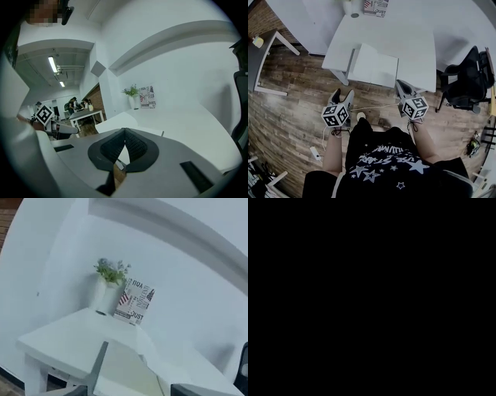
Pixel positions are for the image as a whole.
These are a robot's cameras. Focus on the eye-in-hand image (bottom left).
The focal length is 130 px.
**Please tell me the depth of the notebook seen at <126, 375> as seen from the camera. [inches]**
9.4 in

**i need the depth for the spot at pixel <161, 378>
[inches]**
10.7 in

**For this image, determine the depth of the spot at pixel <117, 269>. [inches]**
26.6 in

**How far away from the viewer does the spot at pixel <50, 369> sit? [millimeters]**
231 mm

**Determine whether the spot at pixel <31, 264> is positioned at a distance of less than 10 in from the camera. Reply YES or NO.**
NO

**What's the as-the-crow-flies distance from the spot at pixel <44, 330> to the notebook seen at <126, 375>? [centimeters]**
24.1 cm

